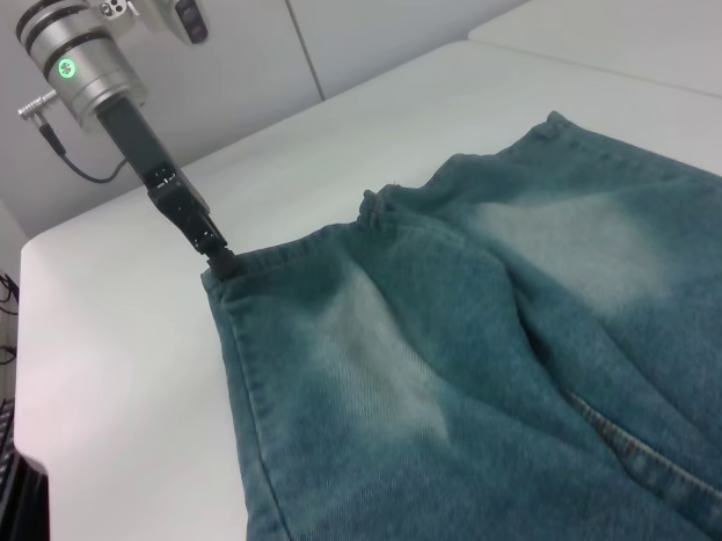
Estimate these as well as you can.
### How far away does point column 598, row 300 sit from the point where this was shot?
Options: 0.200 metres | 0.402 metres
0.402 metres

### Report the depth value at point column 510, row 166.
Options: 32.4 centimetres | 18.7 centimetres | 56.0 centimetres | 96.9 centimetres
56.0 centimetres

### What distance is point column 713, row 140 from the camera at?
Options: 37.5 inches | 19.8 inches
19.8 inches

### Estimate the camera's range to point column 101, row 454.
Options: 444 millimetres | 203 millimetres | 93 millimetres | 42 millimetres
444 millimetres

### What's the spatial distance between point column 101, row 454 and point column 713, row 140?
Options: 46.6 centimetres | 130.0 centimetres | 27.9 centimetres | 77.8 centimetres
46.6 centimetres

